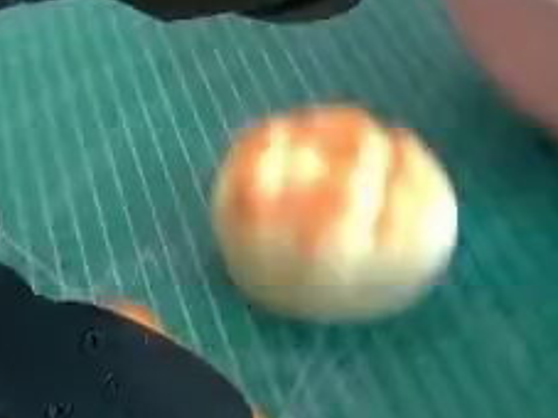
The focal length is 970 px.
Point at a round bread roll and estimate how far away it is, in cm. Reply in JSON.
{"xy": [333, 207], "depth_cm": 30.0}
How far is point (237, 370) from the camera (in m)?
0.31
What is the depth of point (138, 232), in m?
0.36
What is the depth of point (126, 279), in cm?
34.2
